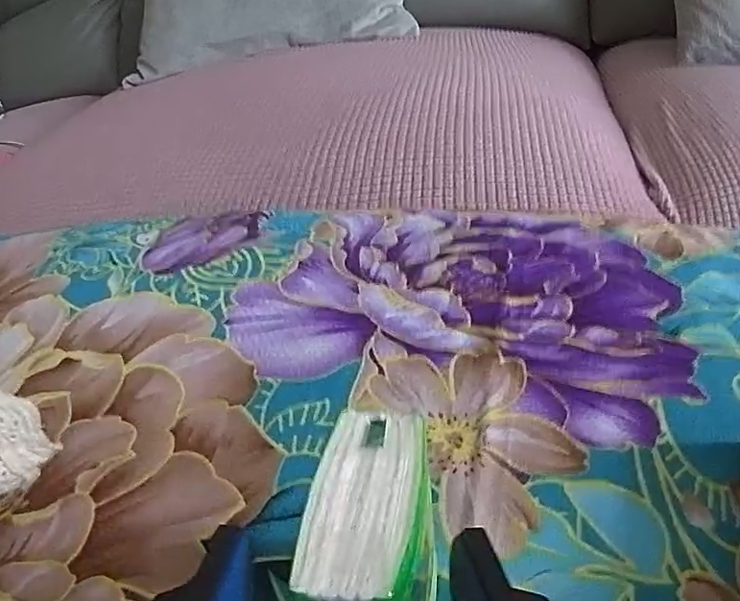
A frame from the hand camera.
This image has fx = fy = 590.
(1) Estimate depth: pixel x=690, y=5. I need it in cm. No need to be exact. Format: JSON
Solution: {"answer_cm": 55}
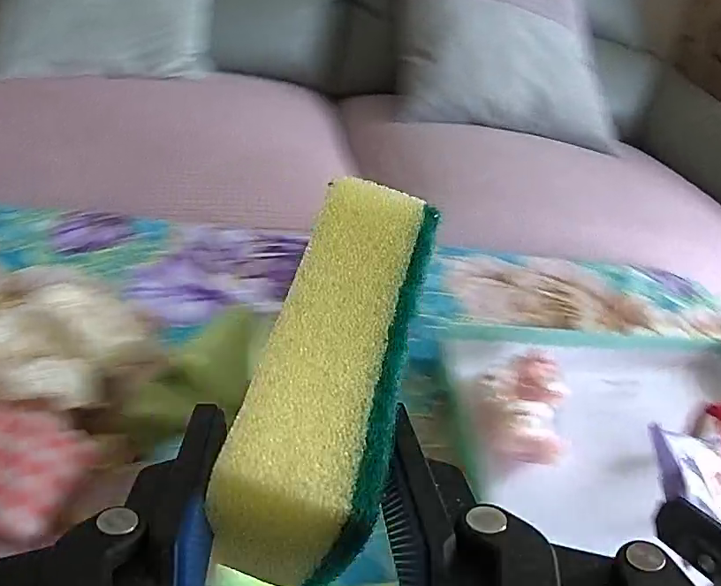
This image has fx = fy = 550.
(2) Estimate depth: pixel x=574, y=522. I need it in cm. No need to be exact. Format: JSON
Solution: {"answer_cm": 28}
